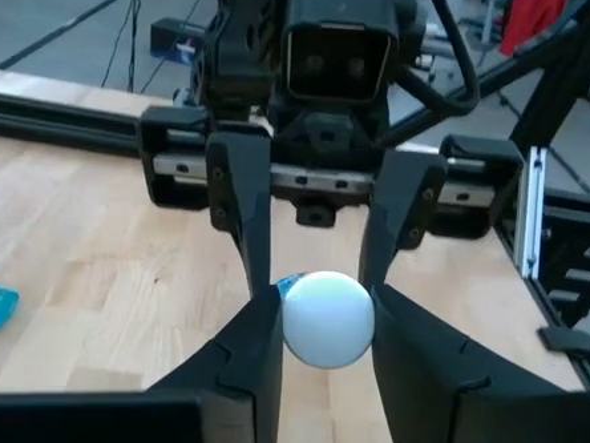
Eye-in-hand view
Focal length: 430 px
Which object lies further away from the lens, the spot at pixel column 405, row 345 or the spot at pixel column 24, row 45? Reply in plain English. The spot at pixel column 24, row 45 is more distant.
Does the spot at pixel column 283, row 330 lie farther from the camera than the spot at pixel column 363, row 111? No
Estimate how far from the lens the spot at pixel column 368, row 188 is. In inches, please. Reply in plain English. Close to 8.4 in.
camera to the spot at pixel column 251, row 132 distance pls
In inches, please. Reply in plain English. It's 7.9 in away.
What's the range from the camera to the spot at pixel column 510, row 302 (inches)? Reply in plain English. I'd say 17.7 in.
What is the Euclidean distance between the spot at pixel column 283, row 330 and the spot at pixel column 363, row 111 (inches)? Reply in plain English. 5.6 in or so.
